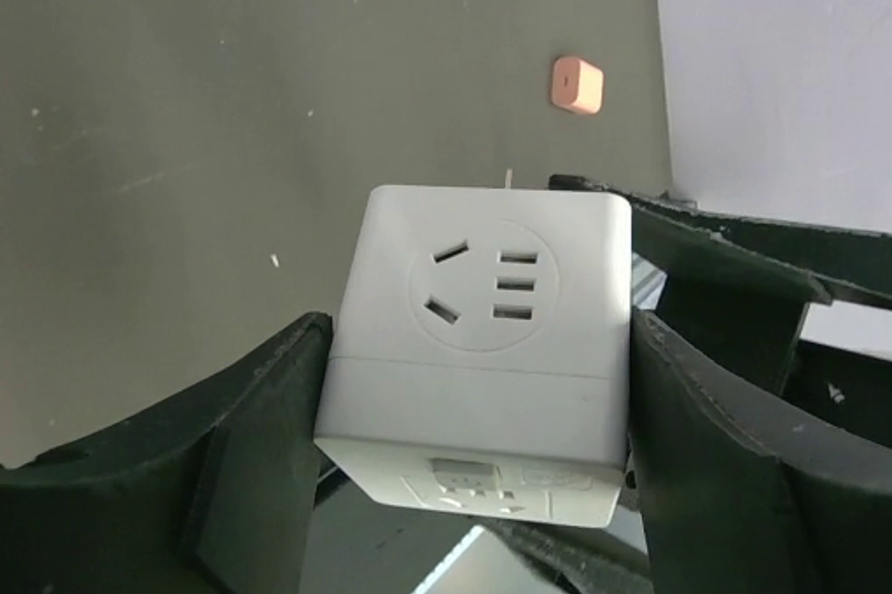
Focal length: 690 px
The white cube socket at (474, 392) is approximately 55 mm in width.
From where the picture was taken, the white cube socket at (474, 392) is about 123 mm away.
